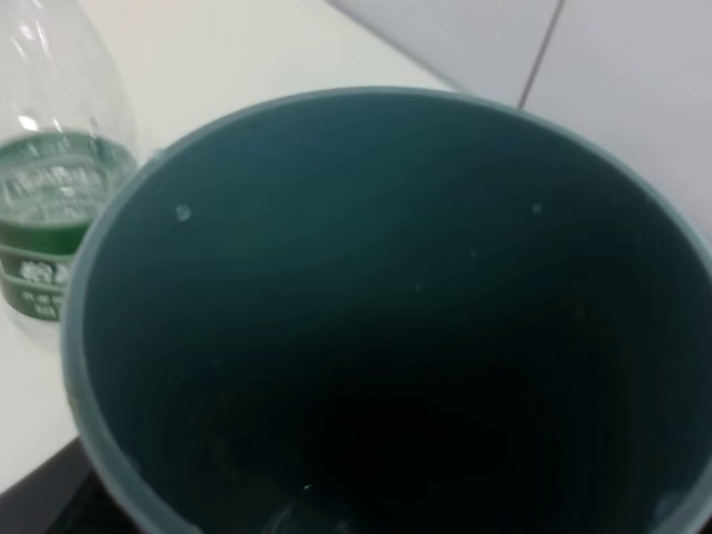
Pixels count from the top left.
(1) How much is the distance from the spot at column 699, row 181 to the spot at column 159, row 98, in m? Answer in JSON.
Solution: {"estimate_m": 0.347}
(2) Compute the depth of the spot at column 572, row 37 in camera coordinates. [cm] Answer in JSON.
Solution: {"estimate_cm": 44.7}
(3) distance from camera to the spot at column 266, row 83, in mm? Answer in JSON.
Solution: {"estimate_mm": 479}
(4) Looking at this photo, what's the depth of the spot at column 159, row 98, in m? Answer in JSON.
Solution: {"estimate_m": 0.430}
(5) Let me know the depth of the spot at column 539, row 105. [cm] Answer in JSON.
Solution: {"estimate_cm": 49.2}
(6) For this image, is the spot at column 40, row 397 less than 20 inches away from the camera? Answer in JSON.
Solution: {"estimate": true}
